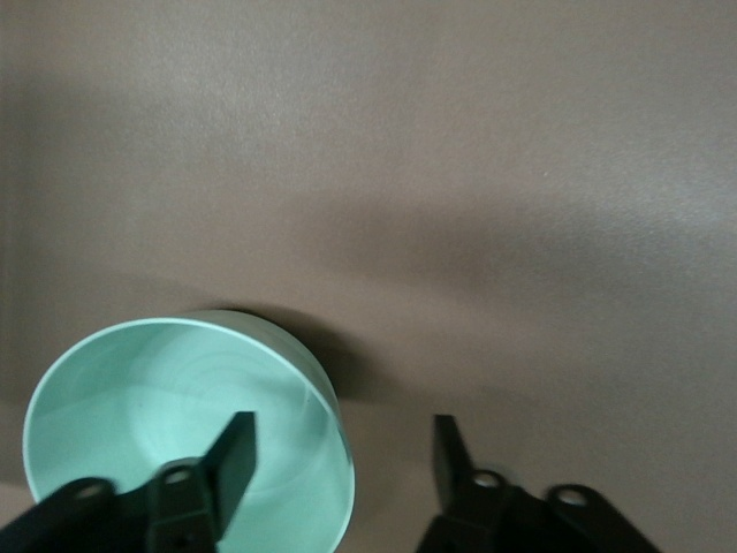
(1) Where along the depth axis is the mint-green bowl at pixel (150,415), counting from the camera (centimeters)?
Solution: 20.1
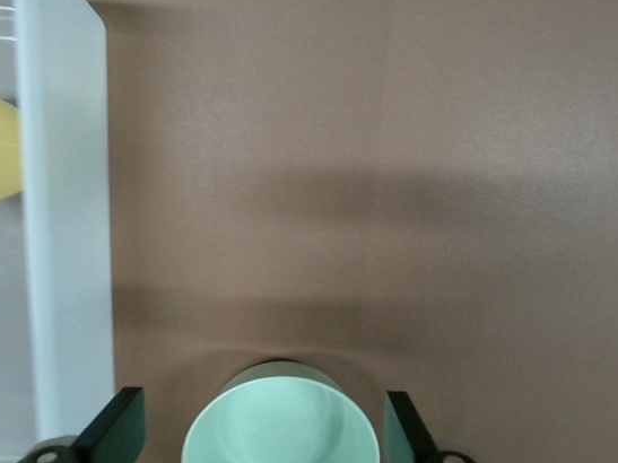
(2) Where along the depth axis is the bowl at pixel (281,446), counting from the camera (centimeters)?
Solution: 30.3
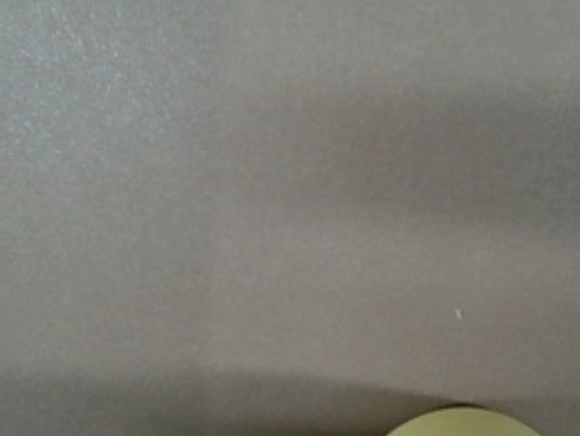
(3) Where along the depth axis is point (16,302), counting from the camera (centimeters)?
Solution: 21.8
